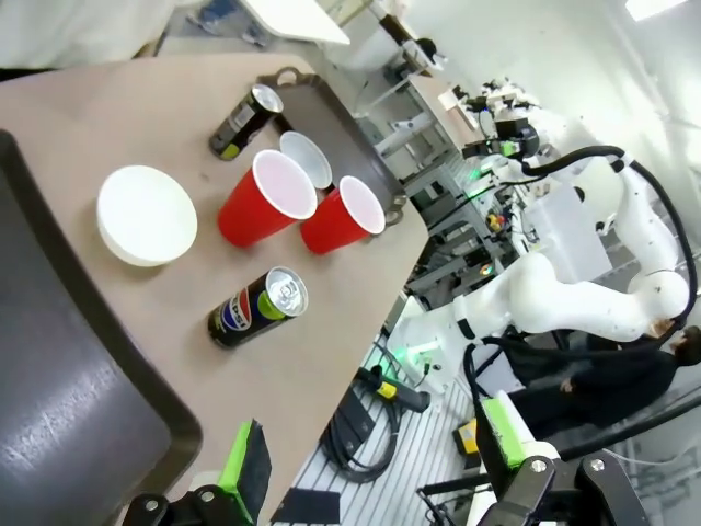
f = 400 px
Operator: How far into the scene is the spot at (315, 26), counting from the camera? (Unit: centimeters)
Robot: 116.8 cm
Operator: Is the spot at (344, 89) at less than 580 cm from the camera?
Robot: yes
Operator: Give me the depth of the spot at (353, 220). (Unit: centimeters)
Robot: 55.5 cm
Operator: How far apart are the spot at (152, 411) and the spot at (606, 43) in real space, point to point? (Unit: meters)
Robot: 5.296 m
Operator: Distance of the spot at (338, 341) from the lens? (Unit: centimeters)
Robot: 57.9 cm
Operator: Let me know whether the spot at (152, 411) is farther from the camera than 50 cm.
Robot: no
